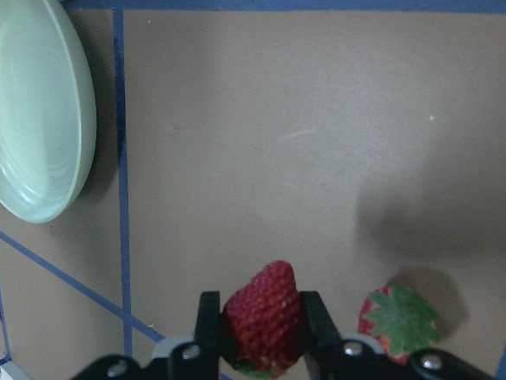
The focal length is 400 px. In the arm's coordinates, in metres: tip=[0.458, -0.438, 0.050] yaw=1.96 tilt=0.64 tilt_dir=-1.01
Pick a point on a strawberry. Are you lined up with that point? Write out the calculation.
Strawberry: at (264, 341)
Spot straight below the gripper: (318, 267)
Offset right in the picture ≈ 0.018 m (as if seen from straight overhead; perspective puts the point's pixel left of the landing spot)
Offset up in the picture ≈ 0.012 m (as if seen from straight overhead; perspective puts the point's pixel below the landing spot)
Picture right, in the arm's axes = (cos(yaw), sin(yaw)) = (cos(1.96), sin(1.96)) = (-0.379, 0.925)
Picture up, in the arm's axes = (-sin(yaw), cos(yaw)) = (-0.925, -0.379)
Move = offset right × picture right + offset up × picture up = 0.018 × (-0.379, 0.925) + 0.012 × (-0.925, -0.379) = (-0.018, 0.012) m
Target = tip + move = (0.458, -0.438) + (-0.018, 0.012) = (0.440, -0.426) m
Distance to move = √((-0.018)² + 0.012²) = 0.022 m
Lined up (within 0.02 m)? 0.022 ≥ 0.02, so no
